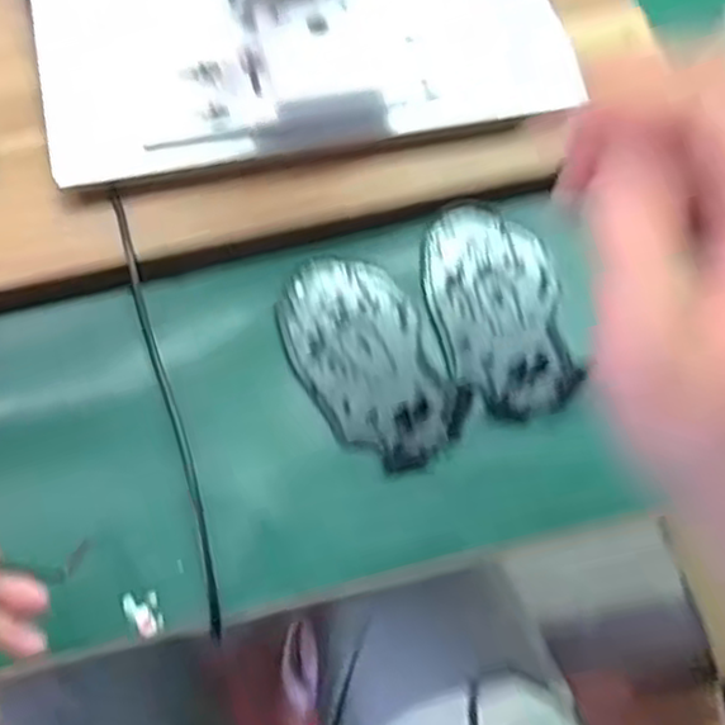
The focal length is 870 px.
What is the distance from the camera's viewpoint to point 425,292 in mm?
506

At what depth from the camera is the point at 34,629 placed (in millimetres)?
339

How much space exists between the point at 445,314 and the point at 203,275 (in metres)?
0.136

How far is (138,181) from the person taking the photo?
18.07 inches

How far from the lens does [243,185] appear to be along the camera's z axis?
1.571 feet

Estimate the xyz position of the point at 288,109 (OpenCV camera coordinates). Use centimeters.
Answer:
(-4.0, -13.5, 44.9)

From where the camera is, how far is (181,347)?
0.464m

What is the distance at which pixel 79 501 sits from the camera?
44.6 cm

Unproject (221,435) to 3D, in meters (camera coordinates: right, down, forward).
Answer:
(-0.077, 0.036, 0.464)

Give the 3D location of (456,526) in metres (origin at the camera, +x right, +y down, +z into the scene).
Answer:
(0.042, 0.078, 0.483)

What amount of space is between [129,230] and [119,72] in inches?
3.52

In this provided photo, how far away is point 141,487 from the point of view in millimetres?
448

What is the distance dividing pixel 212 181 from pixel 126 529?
0.620ft

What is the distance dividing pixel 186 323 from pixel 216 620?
0.147m

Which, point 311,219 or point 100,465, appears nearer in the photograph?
point 100,465

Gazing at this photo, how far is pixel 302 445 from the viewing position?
47.9 cm

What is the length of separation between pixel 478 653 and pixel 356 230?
0.899 feet

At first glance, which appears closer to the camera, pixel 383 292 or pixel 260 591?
pixel 260 591

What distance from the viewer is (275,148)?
465mm
